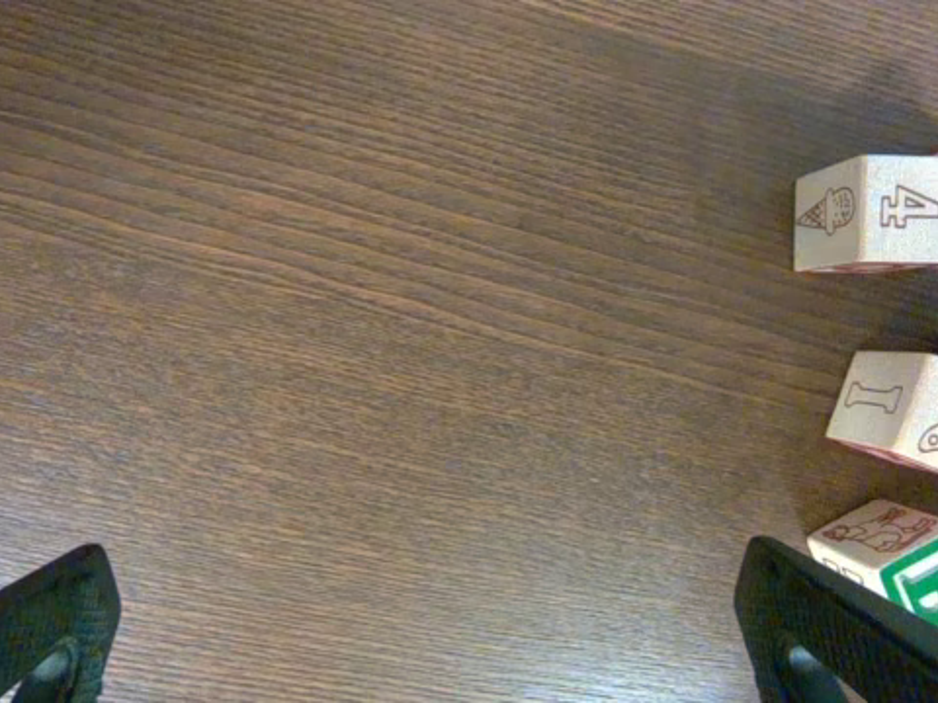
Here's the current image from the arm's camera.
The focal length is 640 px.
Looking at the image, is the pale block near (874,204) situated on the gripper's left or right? right
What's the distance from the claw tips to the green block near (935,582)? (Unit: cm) 17.2
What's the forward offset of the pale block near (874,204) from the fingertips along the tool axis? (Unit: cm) 10.7
